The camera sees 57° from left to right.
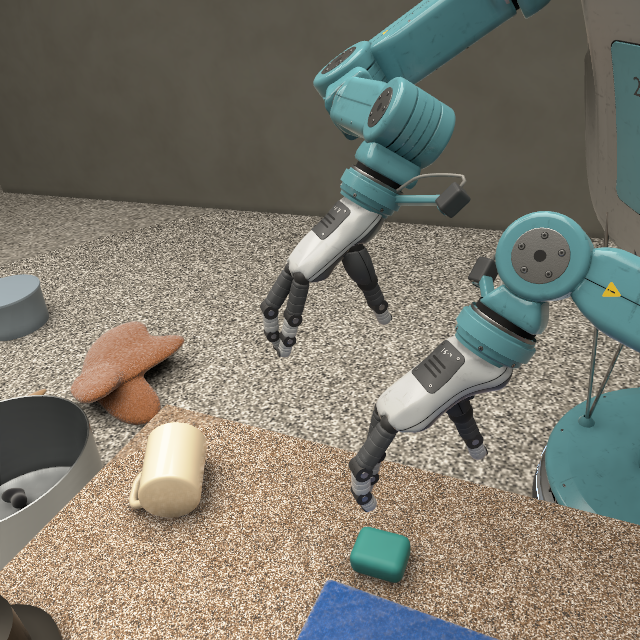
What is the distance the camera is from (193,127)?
107.67 inches

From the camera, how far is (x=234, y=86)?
253.2cm

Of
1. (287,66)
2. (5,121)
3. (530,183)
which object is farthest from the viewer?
(5,121)

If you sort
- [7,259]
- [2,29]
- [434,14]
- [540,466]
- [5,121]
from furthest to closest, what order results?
[5,121] → [2,29] → [7,259] → [540,466] → [434,14]

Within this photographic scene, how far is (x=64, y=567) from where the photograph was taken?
2.334ft

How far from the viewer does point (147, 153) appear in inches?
115.56

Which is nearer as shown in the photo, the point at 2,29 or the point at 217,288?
the point at 217,288

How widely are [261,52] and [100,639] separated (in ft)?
7.439

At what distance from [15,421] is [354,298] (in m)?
1.093

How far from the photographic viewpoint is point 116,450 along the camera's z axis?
4.976 ft

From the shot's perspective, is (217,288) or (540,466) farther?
(217,288)

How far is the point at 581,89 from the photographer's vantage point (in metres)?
1.977

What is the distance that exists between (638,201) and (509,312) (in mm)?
352

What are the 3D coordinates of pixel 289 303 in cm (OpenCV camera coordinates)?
(-3.1, -1.7, 59.5)

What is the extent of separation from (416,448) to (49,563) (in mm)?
882

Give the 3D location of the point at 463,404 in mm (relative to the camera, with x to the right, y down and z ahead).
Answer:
(125, 74, 519)

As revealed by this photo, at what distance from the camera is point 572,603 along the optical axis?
0.604 metres

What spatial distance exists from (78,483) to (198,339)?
0.789m

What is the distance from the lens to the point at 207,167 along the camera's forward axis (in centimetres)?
282.0

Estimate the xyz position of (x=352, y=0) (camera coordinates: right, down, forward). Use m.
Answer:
(0.117, -1.152, 2.144)

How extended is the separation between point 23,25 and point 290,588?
3.111 m

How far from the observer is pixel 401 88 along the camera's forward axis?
1.765 ft

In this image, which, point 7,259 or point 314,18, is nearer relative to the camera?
point 314,18
